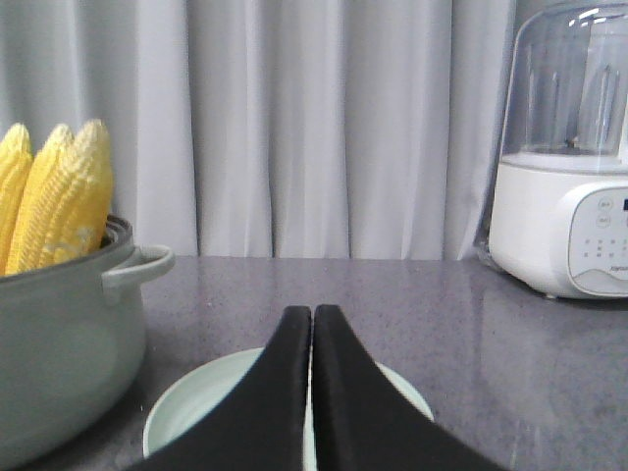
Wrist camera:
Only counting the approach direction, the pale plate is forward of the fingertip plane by 0.208m.
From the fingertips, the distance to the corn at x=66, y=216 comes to 0.272m.
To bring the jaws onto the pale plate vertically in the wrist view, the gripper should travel 0.193m down.
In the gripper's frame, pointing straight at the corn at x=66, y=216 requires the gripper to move down.
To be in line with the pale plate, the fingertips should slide 0.089m to the left.
